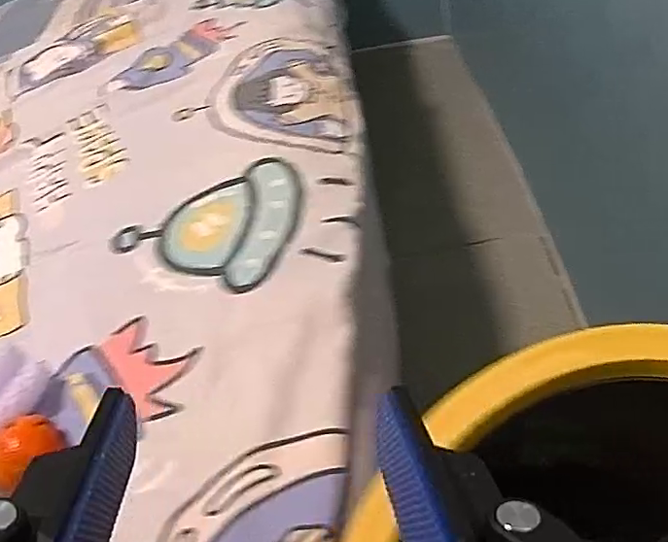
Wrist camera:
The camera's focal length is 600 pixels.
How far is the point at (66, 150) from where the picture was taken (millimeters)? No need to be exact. 654
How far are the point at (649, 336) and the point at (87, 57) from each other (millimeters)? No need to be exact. 886
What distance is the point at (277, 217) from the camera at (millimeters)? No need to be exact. 498
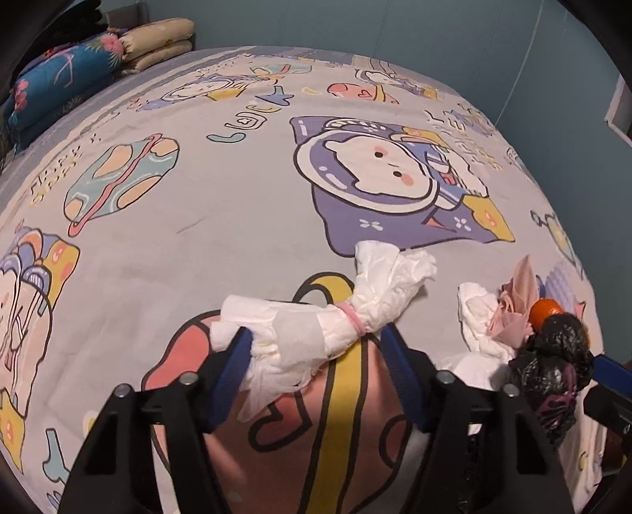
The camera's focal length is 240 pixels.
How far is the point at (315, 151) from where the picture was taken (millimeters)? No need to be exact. 250
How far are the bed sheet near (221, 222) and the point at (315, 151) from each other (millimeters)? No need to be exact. 139
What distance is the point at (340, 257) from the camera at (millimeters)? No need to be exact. 174
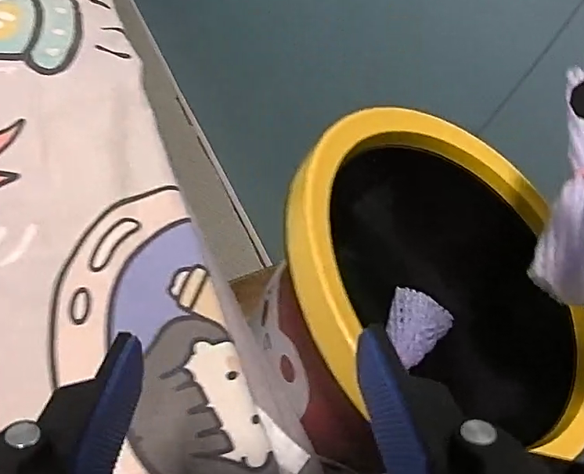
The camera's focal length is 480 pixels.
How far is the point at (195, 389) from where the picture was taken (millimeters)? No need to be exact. 235
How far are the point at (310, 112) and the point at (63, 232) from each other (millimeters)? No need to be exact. 541
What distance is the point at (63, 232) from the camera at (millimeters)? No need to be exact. 254
